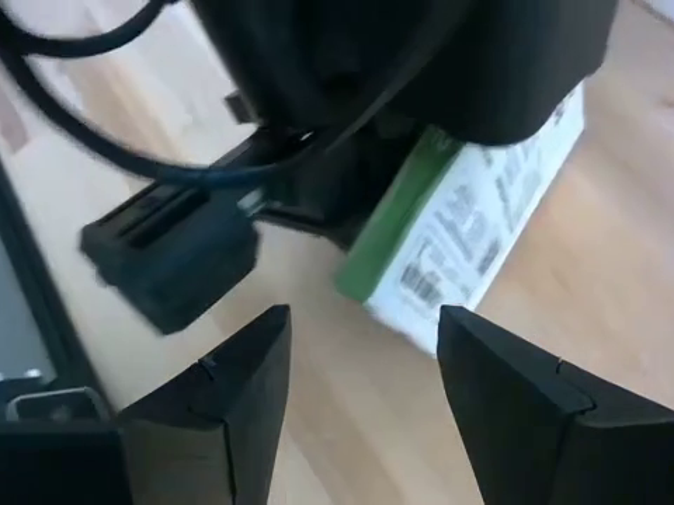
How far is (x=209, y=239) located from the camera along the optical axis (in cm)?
9.5

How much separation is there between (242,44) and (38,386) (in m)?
0.169

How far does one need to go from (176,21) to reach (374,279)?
23.0 cm

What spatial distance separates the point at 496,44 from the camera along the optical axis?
7.9 centimetres

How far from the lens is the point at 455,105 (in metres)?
0.089

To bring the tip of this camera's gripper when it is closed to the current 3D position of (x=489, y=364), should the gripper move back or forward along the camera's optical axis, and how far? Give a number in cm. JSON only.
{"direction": "back", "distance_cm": 2.8}

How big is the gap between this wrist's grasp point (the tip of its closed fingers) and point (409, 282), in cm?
2.2

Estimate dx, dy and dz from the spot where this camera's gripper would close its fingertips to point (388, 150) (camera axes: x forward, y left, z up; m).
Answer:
(0.023, -0.006, 0.048)

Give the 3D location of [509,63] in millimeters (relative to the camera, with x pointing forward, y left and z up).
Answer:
(81, -30, 33)

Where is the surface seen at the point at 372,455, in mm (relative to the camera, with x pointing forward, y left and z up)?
(178, -14, -79)

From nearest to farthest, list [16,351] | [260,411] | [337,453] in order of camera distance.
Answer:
[260,411] → [337,453] → [16,351]

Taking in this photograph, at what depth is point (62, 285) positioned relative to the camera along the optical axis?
8.95 inches

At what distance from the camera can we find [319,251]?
0.206m

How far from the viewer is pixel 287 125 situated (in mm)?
121

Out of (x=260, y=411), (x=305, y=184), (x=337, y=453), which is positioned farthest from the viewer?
(x=337, y=453)

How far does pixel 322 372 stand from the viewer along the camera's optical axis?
0.191 metres

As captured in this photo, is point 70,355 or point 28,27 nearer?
point 70,355

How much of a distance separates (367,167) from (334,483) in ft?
0.408

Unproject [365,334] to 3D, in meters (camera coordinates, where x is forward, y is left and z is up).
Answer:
(0.191, -0.012, -0.034)

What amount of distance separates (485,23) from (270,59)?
0.167 feet

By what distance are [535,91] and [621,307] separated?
124 mm

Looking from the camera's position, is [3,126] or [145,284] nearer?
[145,284]

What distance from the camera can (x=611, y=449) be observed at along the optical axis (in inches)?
2.10

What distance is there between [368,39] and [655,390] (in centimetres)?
16.0

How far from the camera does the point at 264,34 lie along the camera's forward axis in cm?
10.3

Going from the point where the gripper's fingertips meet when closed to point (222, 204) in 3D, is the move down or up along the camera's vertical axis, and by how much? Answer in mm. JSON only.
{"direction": "up", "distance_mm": 29}

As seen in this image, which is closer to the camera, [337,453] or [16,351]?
[337,453]
